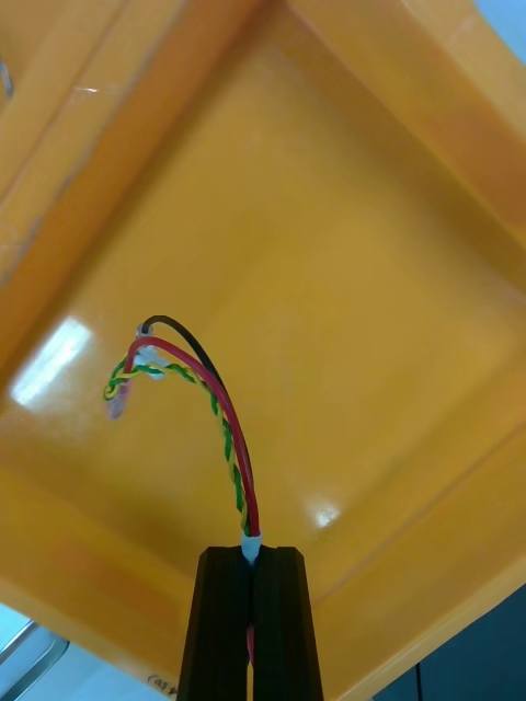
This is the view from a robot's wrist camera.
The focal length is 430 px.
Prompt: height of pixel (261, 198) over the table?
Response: Pixel (261, 198) is 0.0 inches above the table.

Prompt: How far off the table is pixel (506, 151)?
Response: Relative to the table, the height of pixel (506, 151) is 1.7 inches.

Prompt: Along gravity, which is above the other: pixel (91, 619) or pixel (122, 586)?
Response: The one that's higher is pixel (91, 619).

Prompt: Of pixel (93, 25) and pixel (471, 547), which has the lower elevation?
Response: The one that's lower is pixel (471, 547).

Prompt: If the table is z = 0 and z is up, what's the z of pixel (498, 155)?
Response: Pixel (498, 155) is 1.4 inches above the table.

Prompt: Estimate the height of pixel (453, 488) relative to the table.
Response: Relative to the table, the height of pixel (453, 488) is 0.0 inches.

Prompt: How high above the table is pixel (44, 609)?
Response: Pixel (44, 609) is 2.5 inches above the table.

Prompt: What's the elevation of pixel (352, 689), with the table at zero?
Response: Pixel (352, 689) is 2.6 inches above the table.

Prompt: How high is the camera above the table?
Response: The camera is 9.4 inches above the table.

